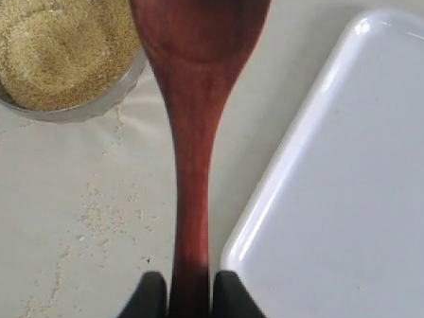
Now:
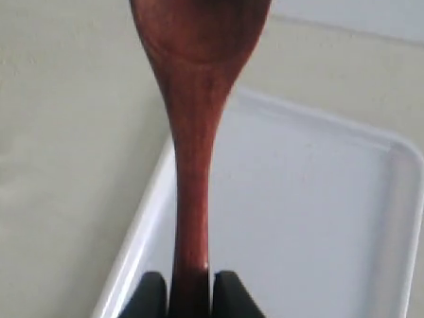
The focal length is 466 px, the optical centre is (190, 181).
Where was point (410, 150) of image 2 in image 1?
out of view
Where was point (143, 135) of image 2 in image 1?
[303, 57]
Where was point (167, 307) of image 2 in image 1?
on the gripper
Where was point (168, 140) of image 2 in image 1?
[329, 64]
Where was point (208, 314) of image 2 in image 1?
on the gripper
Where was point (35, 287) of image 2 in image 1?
hidden
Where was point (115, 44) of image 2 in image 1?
out of view
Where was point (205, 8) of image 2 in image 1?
moved
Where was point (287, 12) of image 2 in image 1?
out of view
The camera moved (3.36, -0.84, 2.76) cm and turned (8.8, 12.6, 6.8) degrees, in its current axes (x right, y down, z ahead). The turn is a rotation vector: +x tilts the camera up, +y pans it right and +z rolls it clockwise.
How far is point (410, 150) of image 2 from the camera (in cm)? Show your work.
In image 1: out of view, so can't triangulate
Estimated depth ≈ 36.5 cm
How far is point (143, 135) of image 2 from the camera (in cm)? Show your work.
In image 1: (303, 57)
Lens distortion: small
Without the rotation = (303, 57) rotated by (-8.8, -12.6, -6.8) degrees = (186, 128)
Disparity in x = 186 - 143 = 43 px
Pixels from centre = 186 - 190 = -4 px
Depth = (focal length × move right - pixels from centre × move ahead) / disparity = (466 × 3.36 - (-4) × 2.76) / 43 = (1565.76 - (-11.04)) / 43 = 1576.8 / 43 = 36.7 cm
